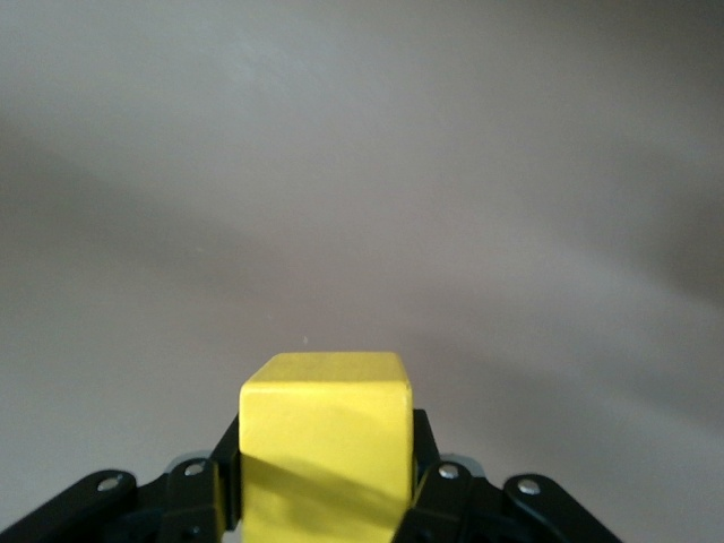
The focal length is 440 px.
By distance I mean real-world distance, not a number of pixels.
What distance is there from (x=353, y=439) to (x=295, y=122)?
0.309 metres

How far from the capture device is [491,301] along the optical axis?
1.262ft

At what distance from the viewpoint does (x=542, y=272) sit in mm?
374

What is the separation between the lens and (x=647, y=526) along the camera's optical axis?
41.0 cm

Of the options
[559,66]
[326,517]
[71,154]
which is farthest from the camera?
[71,154]

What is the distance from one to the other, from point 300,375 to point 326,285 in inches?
10.36

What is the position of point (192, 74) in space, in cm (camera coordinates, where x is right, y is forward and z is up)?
(-14.9, 37.6, 17.2)

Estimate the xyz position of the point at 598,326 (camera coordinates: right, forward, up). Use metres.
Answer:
(0.203, 0.377, -0.046)

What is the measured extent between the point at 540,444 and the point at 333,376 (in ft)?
1.133

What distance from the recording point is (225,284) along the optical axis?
41.2cm

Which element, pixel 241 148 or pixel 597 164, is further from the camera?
pixel 241 148

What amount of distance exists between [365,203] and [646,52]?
245 millimetres

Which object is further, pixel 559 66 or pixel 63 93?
pixel 63 93

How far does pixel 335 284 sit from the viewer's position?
1.308 feet

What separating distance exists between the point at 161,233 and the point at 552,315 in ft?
1.193

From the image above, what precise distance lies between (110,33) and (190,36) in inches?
2.91

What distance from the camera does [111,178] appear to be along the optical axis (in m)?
0.405

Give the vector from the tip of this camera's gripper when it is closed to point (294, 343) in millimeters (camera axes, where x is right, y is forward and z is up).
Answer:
(-56, 252, -7)

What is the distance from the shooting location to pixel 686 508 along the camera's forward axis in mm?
402

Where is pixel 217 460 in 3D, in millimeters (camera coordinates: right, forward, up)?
(-42, 123, -53)

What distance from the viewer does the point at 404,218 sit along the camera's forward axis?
37.9 cm

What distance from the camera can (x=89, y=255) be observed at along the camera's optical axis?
1.390ft

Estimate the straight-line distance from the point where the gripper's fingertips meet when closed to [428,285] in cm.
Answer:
23.9

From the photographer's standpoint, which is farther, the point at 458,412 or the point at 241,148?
the point at 458,412

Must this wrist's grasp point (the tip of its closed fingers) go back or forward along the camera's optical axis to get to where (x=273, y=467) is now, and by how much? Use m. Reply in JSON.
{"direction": "back", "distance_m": 0.037}

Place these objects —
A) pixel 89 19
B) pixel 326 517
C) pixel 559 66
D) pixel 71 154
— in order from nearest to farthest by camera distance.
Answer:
1. pixel 326 517
2. pixel 559 66
3. pixel 89 19
4. pixel 71 154

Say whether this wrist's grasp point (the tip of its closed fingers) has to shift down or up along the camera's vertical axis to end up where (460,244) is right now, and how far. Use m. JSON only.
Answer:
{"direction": "up", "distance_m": 0.084}
